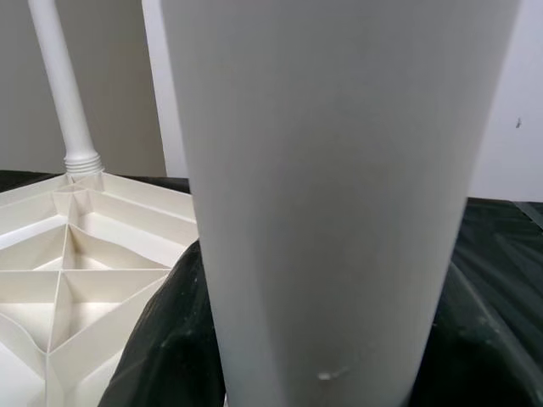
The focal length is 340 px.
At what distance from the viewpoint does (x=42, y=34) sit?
41.5 centimetres

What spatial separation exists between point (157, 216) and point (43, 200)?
0.580ft

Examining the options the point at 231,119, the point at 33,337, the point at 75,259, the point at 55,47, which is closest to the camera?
the point at 231,119

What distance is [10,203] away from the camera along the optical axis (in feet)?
1.35

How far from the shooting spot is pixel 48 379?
0.19m

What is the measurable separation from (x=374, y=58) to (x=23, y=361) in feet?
0.88

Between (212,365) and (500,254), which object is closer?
(212,365)

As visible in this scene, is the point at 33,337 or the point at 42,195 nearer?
the point at 33,337

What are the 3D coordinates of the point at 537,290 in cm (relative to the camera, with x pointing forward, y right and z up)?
(27.9, 21.8, -7.5)

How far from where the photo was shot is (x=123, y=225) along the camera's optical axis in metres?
0.39

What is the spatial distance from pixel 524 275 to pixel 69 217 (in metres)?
0.45

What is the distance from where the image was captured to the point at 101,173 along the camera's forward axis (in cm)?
48.3

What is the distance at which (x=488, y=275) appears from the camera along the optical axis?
300 millimetres

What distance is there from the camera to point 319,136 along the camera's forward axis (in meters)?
0.05

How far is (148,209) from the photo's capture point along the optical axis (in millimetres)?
374

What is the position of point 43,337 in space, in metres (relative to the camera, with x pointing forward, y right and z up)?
(0.231, -0.154, -0.094)

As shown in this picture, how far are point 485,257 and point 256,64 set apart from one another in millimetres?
358

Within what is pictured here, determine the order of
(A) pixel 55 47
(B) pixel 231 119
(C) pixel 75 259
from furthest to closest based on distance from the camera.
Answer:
1. (A) pixel 55 47
2. (C) pixel 75 259
3. (B) pixel 231 119

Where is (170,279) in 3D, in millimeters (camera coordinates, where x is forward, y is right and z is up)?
(67, -20, -16)

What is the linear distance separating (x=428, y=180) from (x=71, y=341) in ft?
0.77

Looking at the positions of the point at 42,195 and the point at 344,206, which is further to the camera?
the point at 42,195

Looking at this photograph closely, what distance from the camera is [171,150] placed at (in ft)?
1.78

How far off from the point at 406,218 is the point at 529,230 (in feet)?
1.39
